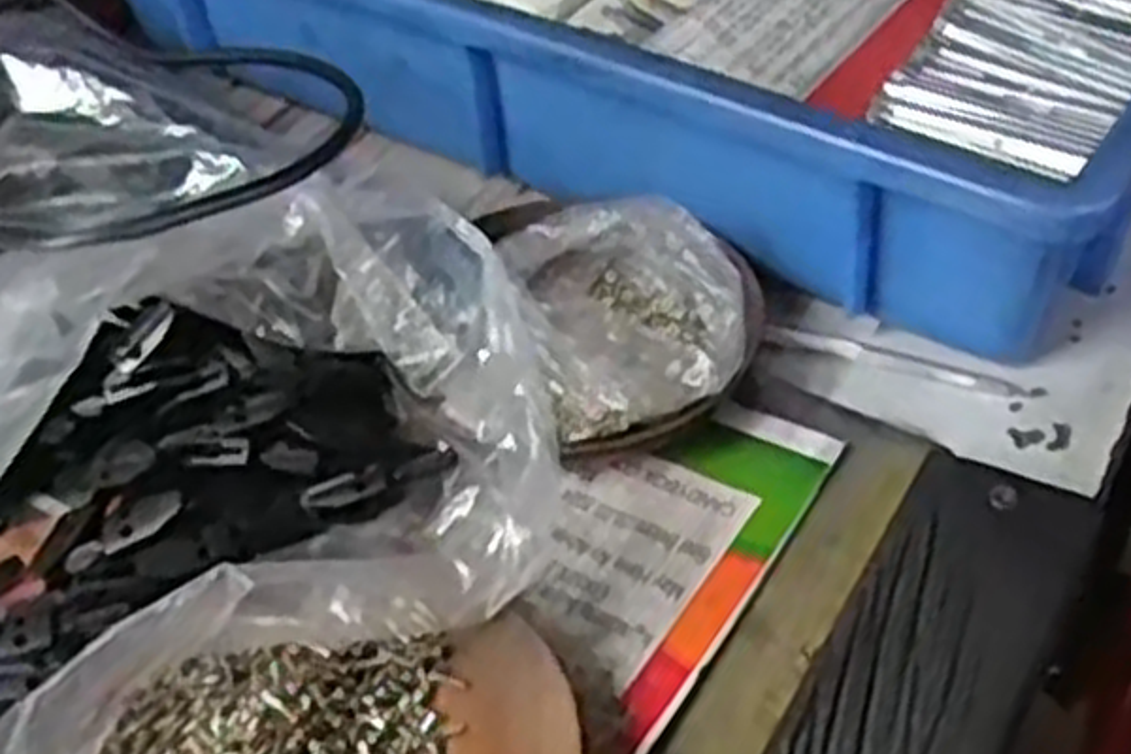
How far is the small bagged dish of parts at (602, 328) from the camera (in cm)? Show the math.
Edges: (550, 199), (644, 445)
True size ≈ 7.9 cm
Apparent size = √((644 - 550)² + (445 - 199)²) = 263 px
Focal length ≈ 1310 px
Depth = focal length · true size / apparent size = 1310 · 7.9 / 263 = 39.3 cm
